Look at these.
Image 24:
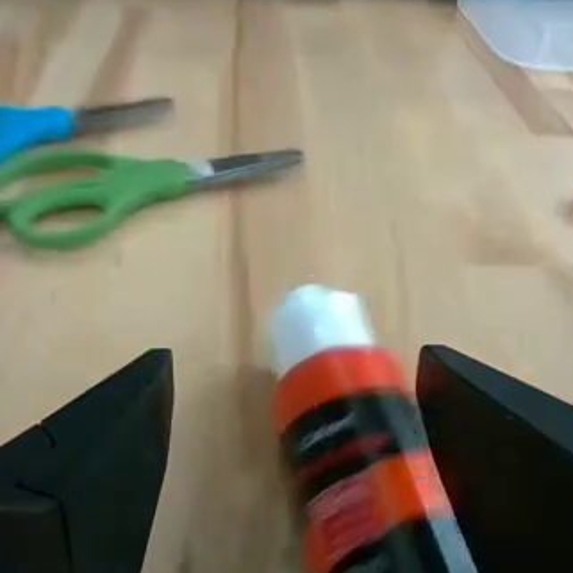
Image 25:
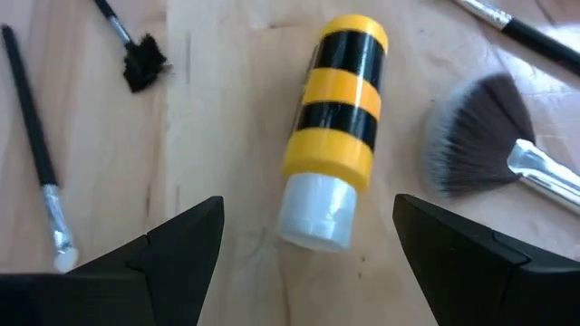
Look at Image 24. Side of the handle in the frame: left.
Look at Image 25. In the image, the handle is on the right.
